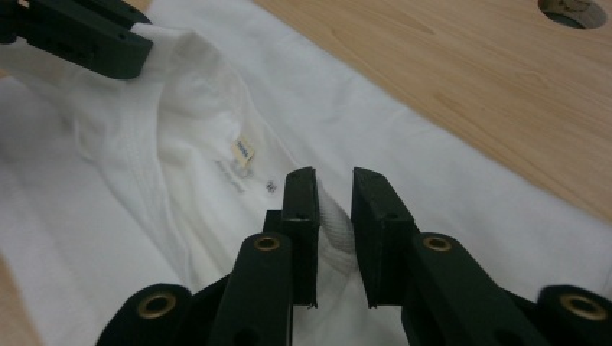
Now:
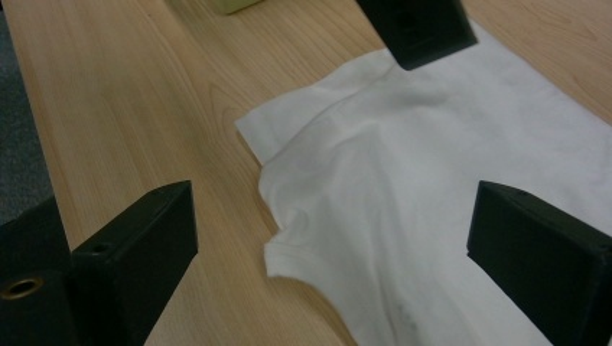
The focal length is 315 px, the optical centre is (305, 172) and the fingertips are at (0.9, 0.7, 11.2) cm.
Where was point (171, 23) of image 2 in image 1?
out of view
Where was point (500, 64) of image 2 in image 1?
[241, 17]
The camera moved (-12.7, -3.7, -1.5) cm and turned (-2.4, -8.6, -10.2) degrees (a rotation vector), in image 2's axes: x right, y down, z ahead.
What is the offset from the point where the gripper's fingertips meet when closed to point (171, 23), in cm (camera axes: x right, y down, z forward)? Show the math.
Match in image 1: out of view, so can't triangulate
Depth: about 28.5 cm
Right of the camera: about -12.3 cm
Down from the camera: about -13.6 cm
Offset = (right, down, depth) - fingertips = (-12.3, -13.6, 28.5) - (0.9, 0.7, 11.2) = (-13.2, -14.3, 17.3) cm
Is that point where the fingertips would close? no
